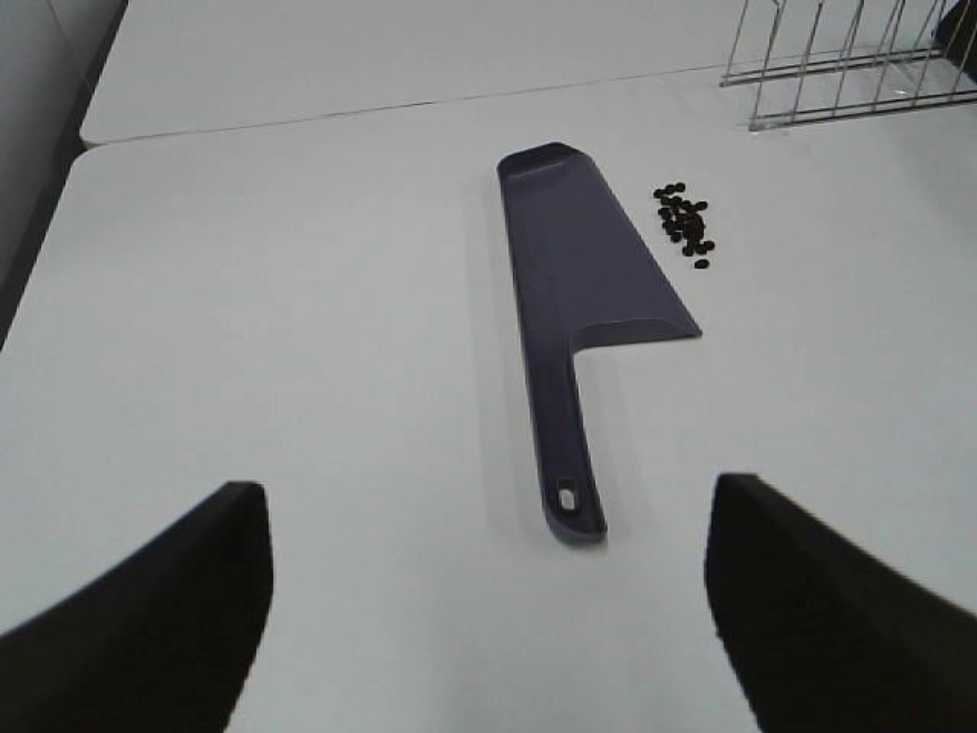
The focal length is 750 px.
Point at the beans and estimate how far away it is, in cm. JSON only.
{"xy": [687, 226], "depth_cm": 51.6}
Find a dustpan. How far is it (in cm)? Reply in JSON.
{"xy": [586, 261], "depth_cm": 50.2}
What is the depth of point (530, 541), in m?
0.378
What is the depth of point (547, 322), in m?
0.469
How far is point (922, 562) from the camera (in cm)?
36.0
